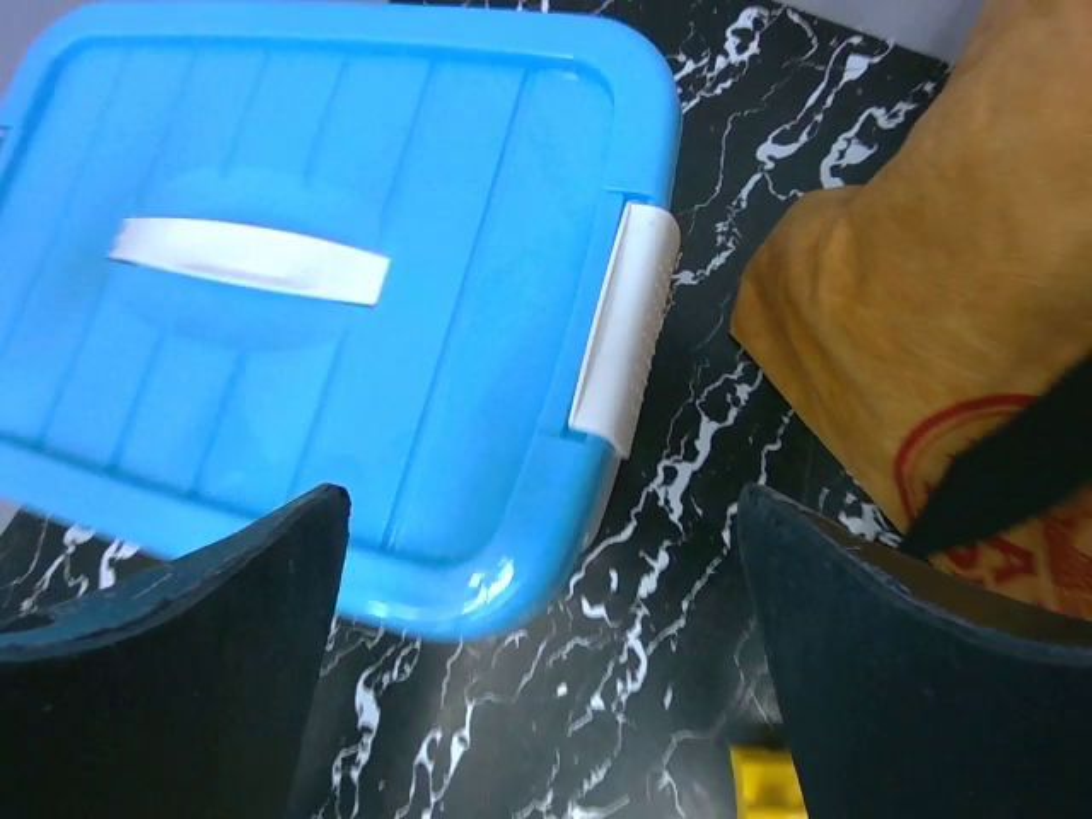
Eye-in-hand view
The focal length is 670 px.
(1) In comparison with the white latch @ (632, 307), is the blue lid positioned left or right in the photo?
Solution: left
(2) To get the white latch to the blue lid, which way does it have to go in the frame: down or up?
Solution: up
